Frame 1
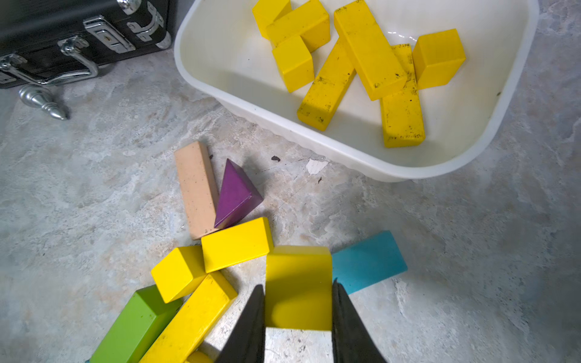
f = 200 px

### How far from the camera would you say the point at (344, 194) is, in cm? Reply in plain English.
Somewhere near 18.7 cm.

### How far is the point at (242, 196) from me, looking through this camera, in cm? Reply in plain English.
It's about 17.1 cm away.

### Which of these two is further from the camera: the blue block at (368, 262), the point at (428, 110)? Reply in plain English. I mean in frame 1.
The point at (428, 110) lies farther out.

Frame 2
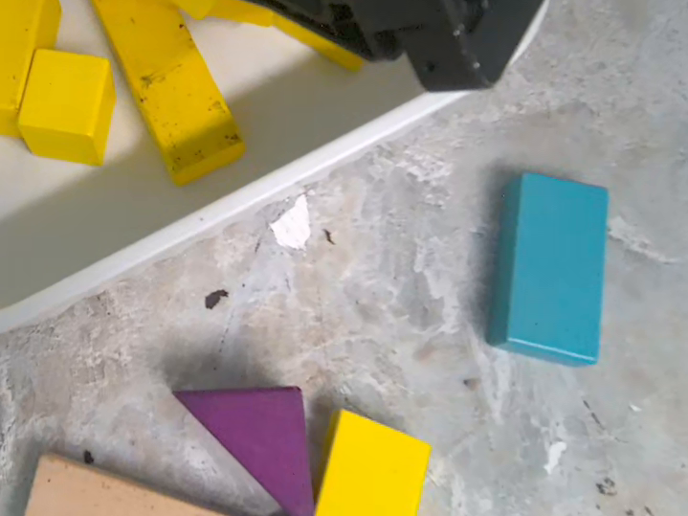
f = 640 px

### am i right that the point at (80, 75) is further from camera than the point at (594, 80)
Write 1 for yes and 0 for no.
0

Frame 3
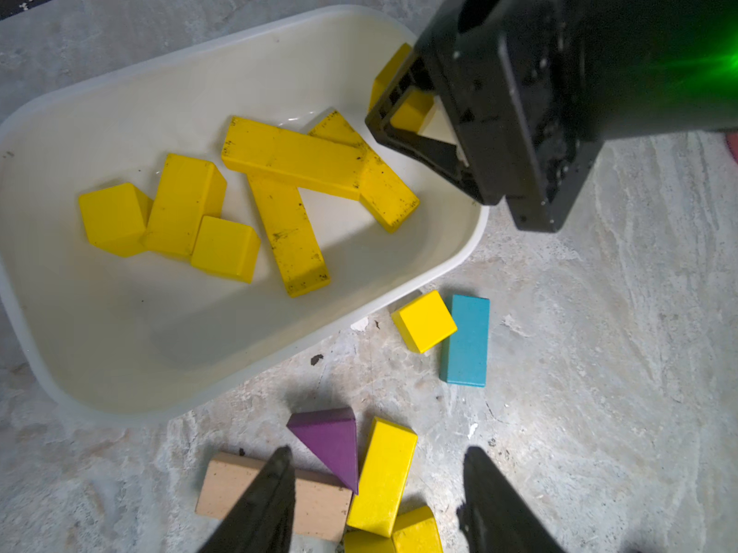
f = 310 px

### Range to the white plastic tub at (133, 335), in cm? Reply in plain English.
Around 20.1 cm.

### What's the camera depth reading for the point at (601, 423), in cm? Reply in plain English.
Somewhere near 23.6 cm.

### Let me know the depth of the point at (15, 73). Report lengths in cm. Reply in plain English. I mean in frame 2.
It's 21.3 cm away.

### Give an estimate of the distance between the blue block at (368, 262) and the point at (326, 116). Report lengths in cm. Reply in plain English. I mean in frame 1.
Around 12.1 cm, point to point.

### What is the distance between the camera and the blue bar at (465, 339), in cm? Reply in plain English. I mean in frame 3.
21.9 cm, roughly.

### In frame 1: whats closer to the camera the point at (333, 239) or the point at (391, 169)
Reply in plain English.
It's the point at (391, 169).

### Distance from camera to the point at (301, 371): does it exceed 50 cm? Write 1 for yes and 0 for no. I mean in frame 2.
0

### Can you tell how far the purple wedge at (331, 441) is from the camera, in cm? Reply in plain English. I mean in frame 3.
The depth is 18.4 cm.

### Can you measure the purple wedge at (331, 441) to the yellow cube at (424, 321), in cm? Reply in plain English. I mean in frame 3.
8.8 cm or so.

